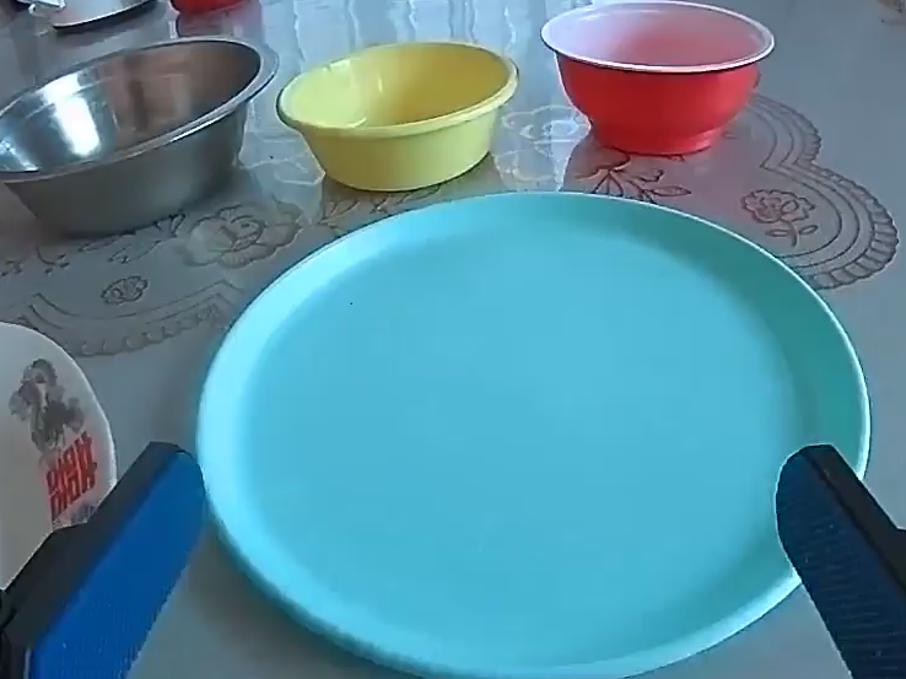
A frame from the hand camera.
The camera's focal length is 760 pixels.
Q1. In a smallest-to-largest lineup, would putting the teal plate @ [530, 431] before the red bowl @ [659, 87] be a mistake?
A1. Yes

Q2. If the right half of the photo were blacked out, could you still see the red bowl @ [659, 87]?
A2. No

